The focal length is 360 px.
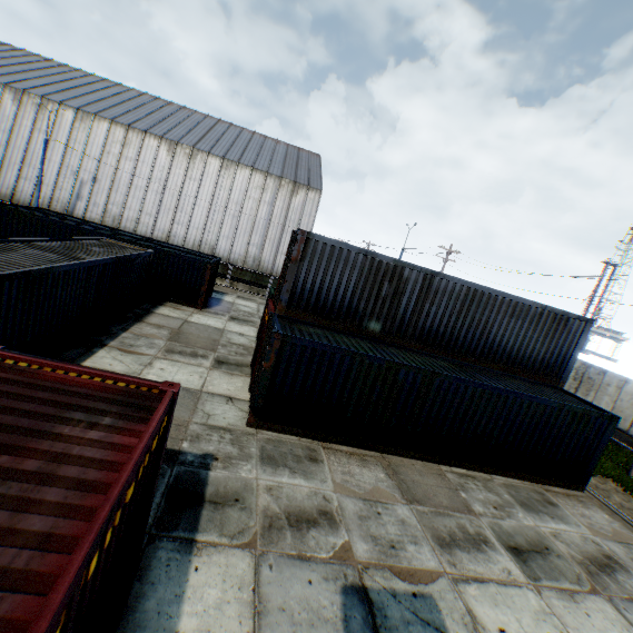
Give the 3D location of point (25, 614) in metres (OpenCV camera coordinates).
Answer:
(-1.74, 1.78, 2.07)

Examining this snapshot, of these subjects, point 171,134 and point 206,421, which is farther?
point 171,134

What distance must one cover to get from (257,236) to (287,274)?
23.9 meters

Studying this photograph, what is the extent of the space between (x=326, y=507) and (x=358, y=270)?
7.53 m

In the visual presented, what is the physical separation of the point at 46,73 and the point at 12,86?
6794 millimetres

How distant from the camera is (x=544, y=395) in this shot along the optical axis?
12.9 meters

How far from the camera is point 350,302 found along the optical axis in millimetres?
12758

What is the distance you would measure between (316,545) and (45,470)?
552 centimetres

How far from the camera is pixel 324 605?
5.84m

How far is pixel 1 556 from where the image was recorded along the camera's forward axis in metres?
2.33

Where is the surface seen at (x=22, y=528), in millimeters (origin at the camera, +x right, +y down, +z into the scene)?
(-2160, 1560, 2554)

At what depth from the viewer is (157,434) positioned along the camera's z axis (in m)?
4.49

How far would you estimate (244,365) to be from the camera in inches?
593

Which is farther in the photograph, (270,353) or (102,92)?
(102,92)

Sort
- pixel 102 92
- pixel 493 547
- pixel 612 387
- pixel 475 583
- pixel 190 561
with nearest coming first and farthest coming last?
pixel 190 561 → pixel 475 583 → pixel 493 547 → pixel 612 387 → pixel 102 92

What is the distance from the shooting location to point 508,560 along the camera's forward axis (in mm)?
8299

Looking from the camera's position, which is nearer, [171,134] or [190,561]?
[190,561]

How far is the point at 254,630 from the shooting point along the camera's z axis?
5.14 meters

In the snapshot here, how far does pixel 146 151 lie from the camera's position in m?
32.4

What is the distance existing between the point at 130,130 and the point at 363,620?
38.6 m

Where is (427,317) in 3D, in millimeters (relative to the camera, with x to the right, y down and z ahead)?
(4117, 37, 13363)

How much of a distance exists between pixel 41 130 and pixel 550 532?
42.9m

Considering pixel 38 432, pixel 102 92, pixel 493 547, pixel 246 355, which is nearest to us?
pixel 38 432
